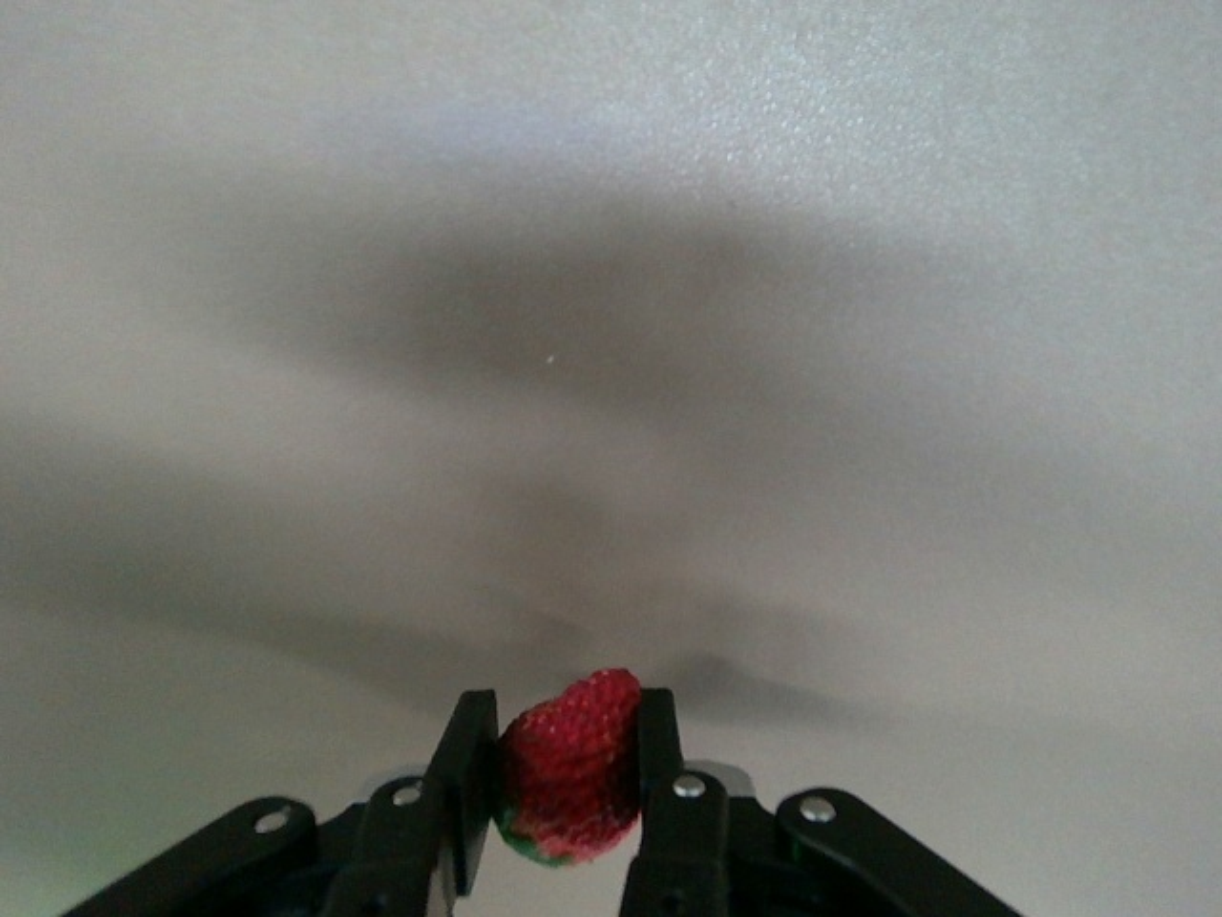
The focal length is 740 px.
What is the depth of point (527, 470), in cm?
16.0
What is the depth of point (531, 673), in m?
0.178
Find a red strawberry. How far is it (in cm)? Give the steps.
Location: (569, 784)
Edge pixels: (567, 864), (570, 687)
Size in the image = sqrt((570 - 567)^2 + (864 - 687)^2) = 177 px
Real size ≈ 3.2 cm
Depth = focal length * real size / size in the image = 740 * 3.2 / 177 = 13.4 cm
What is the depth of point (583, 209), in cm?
14.0
